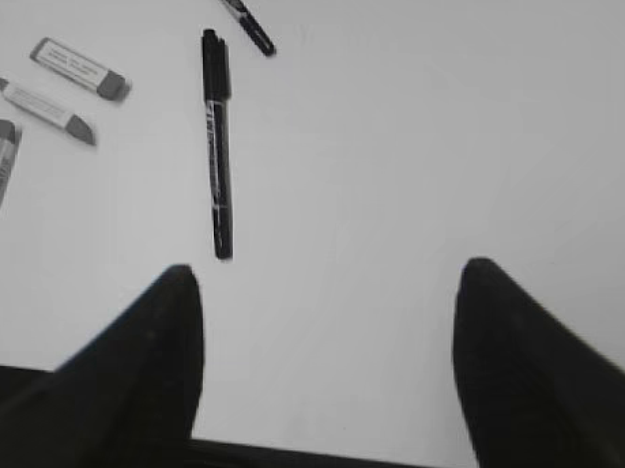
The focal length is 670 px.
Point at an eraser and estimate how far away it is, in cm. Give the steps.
Location: (98, 79)
Opposite edges: (36, 46), (122, 91)
Apparent size = √((122 - 36)² + (91 - 46)²) = 97 px
Actual size ≈ 6.2 cm
Distance from the camera = focal length × actual size / apparent size = 670 × 6.2 / 97 = 42.8 cm
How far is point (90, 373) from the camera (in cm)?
8.3
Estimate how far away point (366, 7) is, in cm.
42.4
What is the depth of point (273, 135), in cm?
39.8
